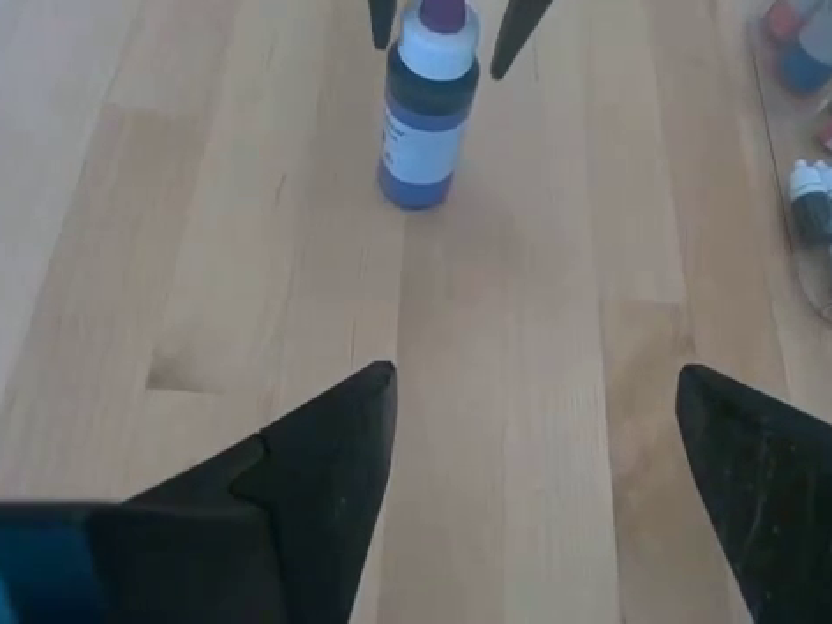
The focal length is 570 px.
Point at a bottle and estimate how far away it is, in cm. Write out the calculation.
Position in the image: (432, 59)
Edge pixels: (386, 95), (471, 102)
Apparent span = √((471 − 386)² + (102 − 95)²) = 85 px
True span ≈ 3.2 cm
Distance = focal length × true span ÷ apparent span = 570 × 3.2 ÷ 85 = 21.5 cm
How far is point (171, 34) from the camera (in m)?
0.277
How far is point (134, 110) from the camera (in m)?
0.257
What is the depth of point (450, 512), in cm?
21.6
